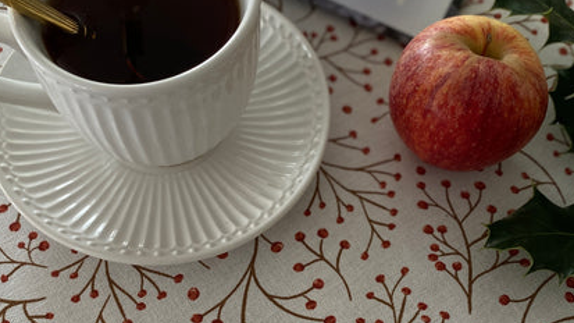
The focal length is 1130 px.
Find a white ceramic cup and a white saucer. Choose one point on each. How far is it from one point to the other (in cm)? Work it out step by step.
White ceramic cup: pixel (139, 105), depth ≈ 43.1 cm
White saucer: pixel (177, 191), depth ≈ 48.8 cm
Difference in the image plane ≈ 3.0 cm
Depth difference = 48.8 - 43.1 = 5.7 cm
Distance = √(difference in the image plane² + depth difference²) = √(3.0² + 5.7²) = 6.4 cm
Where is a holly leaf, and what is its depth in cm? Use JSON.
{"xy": [545, 6], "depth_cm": 49.8}
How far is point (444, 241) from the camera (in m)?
0.507
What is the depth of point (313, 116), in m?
0.511
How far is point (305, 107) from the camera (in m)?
0.513
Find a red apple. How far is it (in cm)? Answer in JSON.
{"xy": [467, 92], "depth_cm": 47.7}
